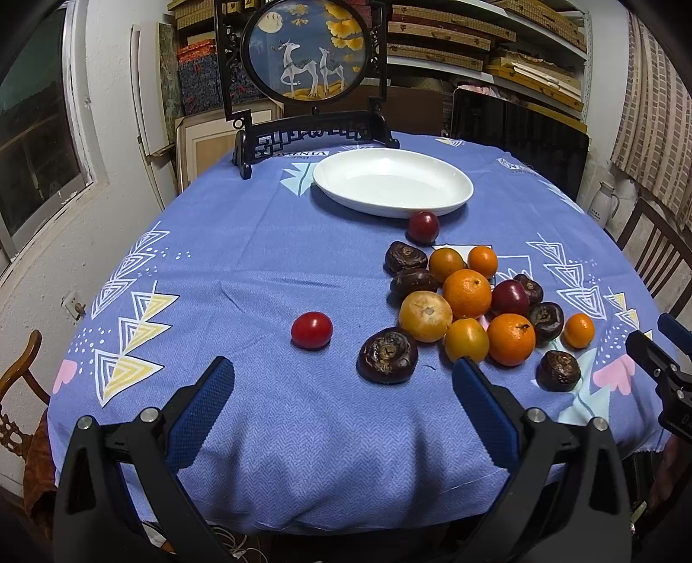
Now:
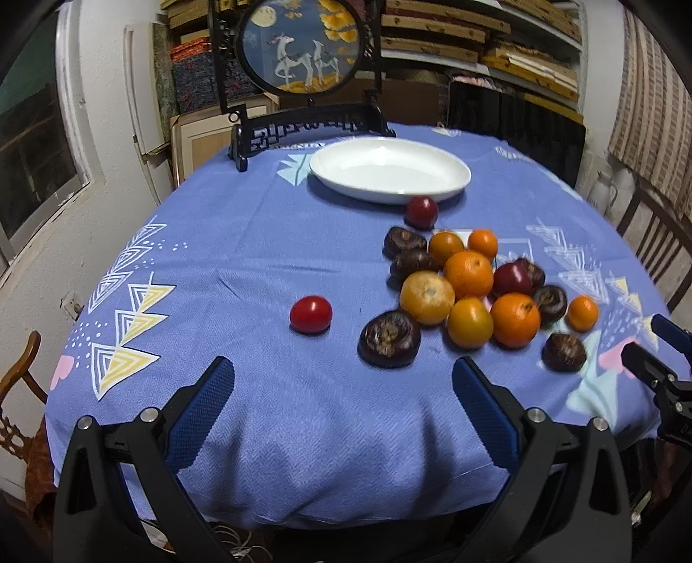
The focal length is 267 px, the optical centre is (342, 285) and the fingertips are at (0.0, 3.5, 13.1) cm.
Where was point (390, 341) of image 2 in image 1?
[388, 358]
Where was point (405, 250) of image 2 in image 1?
[406, 267]
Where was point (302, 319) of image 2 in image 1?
[304, 335]
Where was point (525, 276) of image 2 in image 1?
[523, 295]
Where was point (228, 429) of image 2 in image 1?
[230, 440]
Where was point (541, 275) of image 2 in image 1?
[539, 292]
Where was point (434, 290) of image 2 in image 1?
[432, 309]
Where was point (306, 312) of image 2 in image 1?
[307, 328]
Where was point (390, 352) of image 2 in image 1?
[388, 369]
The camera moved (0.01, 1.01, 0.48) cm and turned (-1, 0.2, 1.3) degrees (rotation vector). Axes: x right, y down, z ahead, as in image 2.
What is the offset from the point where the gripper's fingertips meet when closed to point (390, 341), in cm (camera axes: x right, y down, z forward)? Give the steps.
Match in image 1: (388, 358)
Lens distortion: too large to triangulate
Estimated depth ≈ 17.7 cm
Right of the camera = (x - centre x) · depth / focal length = (390 - 342) · 17.7 / 267 = 3.2 cm
Down from the camera = (y - centre y) · depth / focal length = (341 - 285) · 17.7 / 267 = 3.7 cm
Offset = (right, down, depth) - fingertips = (3.2, 3.7, 17.7) - (0.0, 3.5, 13.1) = (3.2, 0.2, 4.6) cm
Between the fingers? no
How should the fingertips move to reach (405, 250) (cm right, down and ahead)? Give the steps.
Match in image 1: (406, 267)
Lens distortion: small
With the camera's turn undone = (406, 267) rotated by (1, -0.2, -1.3) degrees = (405, 261)
Parallax in y = 261 - 250 = 11 px
Pixels from centre = 261 - 285 = -24 px
Depth = (focal length · move down - pixels from centre · move ahead) / parallax = (267 · 1.01 - (-24) · 0.48) / 11 = (269.67 - (-11.52)) / 11 = 281.19 / 11 = 25.6 cm
Right of the camera ≈ 6.2 cm
Down from the camera ≈ -3.4 cm
Offset = (right, down, depth) - fingertips = (6.2, -3.4, 25.6) - (0.0, 3.5, 13.1) = (6.2, -6.9, 12.5) cm
Between the fingers? no
